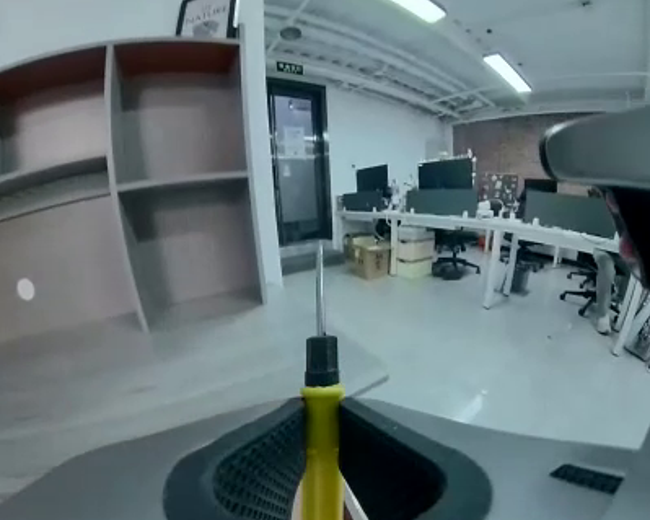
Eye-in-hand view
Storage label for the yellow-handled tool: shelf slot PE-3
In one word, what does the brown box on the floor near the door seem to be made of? Cardboard
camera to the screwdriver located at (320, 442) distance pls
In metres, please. approx. 0.1 metres
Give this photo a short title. Gripping a tool in an office
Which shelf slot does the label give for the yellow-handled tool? The label gives shelf slot PE-3.
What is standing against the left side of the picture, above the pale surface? An empty shelving unit
